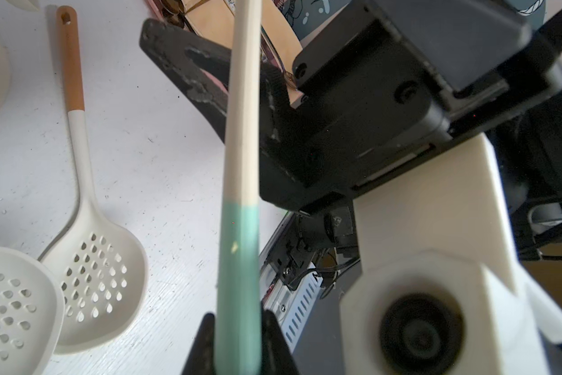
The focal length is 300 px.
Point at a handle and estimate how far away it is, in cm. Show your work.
Location: (65, 14)
Edges: (65, 5), (74, 109)
Apparent size = sqrt((74 - 65)^2 + (109 - 5)^2) = 104 px
Actual size ≈ 12.0 cm
Depth = focal length * actual size / apparent size = 300 * 12.0 / 104 = 34.6 cm
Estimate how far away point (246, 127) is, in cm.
8.3
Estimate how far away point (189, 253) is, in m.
0.395
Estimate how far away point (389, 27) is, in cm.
8.6
